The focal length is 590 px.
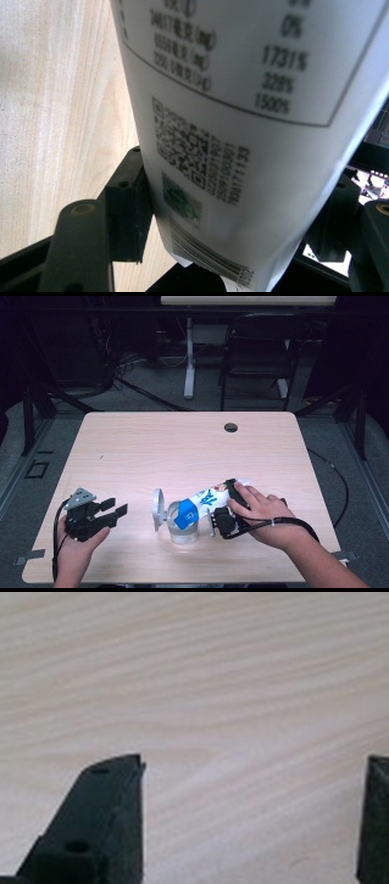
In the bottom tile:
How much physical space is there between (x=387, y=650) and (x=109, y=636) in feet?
0.49

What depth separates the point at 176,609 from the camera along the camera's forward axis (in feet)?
1.01

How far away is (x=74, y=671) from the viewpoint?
0.27m

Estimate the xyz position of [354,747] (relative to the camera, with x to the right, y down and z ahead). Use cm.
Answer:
(7.3, 0.5, 26.7)

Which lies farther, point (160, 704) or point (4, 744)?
point (160, 704)

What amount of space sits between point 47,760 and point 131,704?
0.05 metres

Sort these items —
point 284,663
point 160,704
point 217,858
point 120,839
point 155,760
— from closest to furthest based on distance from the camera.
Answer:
point 120,839
point 217,858
point 155,760
point 160,704
point 284,663

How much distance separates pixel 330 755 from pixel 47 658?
0.437 feet

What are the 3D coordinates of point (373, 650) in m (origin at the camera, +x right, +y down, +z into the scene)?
(0.096, -0.046, 0.318)

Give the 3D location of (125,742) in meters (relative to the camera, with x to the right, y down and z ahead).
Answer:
(-0.028, 0.002, 0.245)

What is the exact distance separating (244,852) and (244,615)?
14.5cm

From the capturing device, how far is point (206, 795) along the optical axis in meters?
0.23

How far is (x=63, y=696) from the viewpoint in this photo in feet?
0.84

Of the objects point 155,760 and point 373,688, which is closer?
point 155,760

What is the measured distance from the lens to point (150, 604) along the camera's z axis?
0.31 metres

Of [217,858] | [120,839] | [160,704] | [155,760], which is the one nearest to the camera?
[120,839]

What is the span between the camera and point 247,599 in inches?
12.82

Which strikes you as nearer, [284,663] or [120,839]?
[120,839]

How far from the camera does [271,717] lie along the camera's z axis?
0.27 metres

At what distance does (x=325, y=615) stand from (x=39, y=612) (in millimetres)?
152

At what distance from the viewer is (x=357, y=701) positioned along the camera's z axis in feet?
0.94

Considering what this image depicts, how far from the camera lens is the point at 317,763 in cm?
25.6

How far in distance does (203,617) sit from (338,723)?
8.9cm
